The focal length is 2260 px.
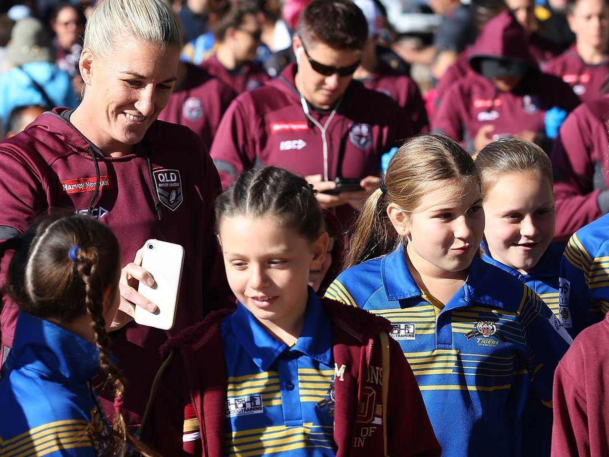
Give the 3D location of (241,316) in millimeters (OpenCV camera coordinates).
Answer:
(-150, 209, 5368)

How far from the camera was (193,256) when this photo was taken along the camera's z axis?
6.49m

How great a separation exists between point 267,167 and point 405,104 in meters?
8.16

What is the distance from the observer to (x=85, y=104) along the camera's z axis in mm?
6271

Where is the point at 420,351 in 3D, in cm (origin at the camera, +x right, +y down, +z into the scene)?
(32, 33, 617)

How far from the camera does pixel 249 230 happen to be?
17.1 ft

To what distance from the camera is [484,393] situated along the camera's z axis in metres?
6.17

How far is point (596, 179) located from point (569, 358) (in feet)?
13.5

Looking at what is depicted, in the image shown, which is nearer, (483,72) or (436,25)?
(483,72)

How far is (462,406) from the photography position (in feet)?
20.1

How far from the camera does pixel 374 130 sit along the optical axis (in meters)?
10.7

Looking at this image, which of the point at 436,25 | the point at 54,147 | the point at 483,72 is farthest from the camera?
the point at 436,25

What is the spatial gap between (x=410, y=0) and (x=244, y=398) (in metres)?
33.0

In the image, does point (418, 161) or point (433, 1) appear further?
point (433, 1)

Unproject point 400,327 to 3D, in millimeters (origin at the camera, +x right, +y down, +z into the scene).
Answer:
(263, 270, 6170)

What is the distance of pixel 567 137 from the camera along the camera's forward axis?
9888mm

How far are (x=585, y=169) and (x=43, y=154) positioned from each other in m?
4.16

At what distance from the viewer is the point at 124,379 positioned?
5.15 metres

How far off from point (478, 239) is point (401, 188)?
0.33 meters

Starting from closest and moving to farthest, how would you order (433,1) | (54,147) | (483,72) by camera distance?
(54,147) < (483,72) < (433,1)

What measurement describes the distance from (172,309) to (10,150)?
79 cm

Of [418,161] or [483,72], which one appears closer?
[418,161]

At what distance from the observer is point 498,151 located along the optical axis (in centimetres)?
732
